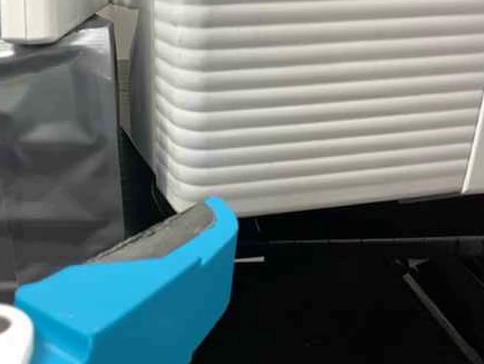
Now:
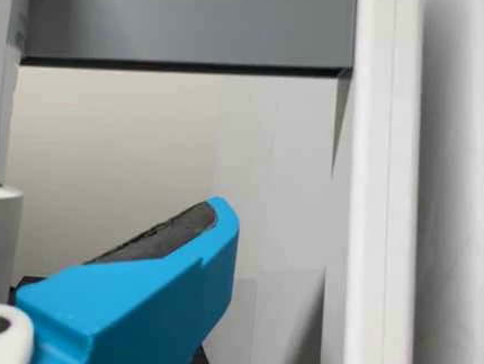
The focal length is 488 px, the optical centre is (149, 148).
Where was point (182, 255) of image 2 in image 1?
on the gripper
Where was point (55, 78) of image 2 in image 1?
out of view
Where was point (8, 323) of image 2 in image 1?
on the gripper
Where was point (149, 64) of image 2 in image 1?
out of view
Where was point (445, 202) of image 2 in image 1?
out of view
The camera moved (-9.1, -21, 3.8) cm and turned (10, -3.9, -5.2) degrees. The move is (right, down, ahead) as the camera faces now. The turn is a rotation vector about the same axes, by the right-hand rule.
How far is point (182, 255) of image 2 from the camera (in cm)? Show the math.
Same point in image 1: it moves with the camera, so can't triangulate
Depth by eye ≈ 8.8 cm
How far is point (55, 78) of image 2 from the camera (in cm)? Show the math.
Same point in image 1: out of view, so can't triangulate
Depth by eye ≈ 79.1 cm
